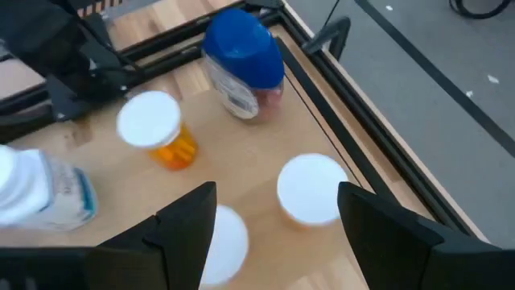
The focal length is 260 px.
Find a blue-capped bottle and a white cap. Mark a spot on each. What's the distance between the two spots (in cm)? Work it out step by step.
Blue-capped bottle: pixel (244, 65), depth ≈ 18.1 cm
White cap: pixel (149, 115), depth ≈ 18.9 cm
Offset in the image plane ≈ 7.7 cm
Depth offset = 18.9 - 18.1 = 0.8 cm
Straight-line distance = √(offset in the image plane² + depth offset²) = √(7.7² + 0.8²) = 7.7 cm
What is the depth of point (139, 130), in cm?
18.5
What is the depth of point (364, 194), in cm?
8.9
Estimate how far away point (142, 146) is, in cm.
18.1
